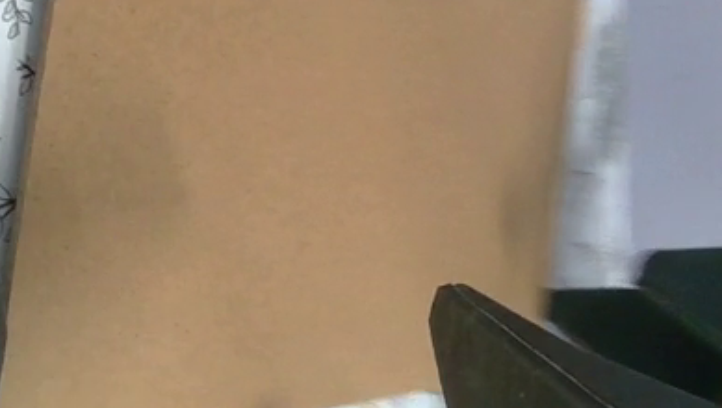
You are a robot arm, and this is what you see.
**Question:** Point [485, 318] is how far from the camera? Answer in a sentence.
**Answer:** I'd estimate 12.4 centimeters.

**Question:** How far back from the lens is point [195, 366]? Tell me briefly.
**Answer:** 19.8 centimeters or so.

**Question:** Give me the range from the camera to point [578, 295]. Answer in a sentence.
**Answer:** It's about 40.9 centimeters away.

**Question:** How far off is point [567, 30] from whoever took this picture? Answer in a sentence.
**Answer:** It's about 39.3 centimeters away.

